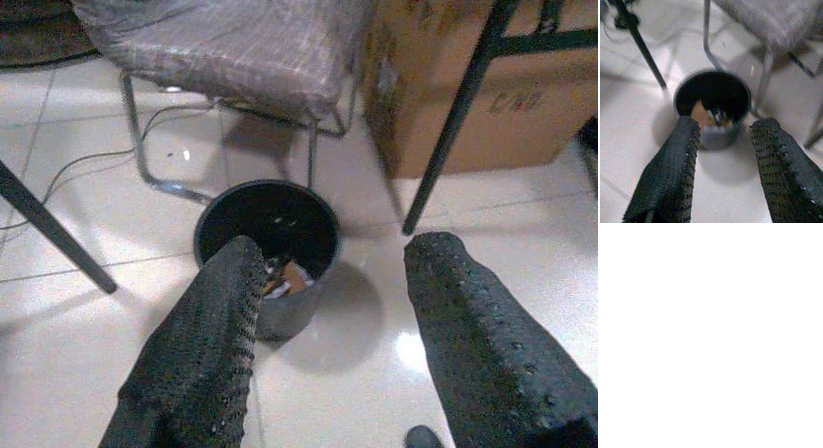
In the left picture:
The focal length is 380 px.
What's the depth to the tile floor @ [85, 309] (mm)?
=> Estimated at 808 mm.
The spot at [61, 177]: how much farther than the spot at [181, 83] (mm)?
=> 337 mm.
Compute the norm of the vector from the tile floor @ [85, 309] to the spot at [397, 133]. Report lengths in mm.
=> About 823 mm, straight-line.
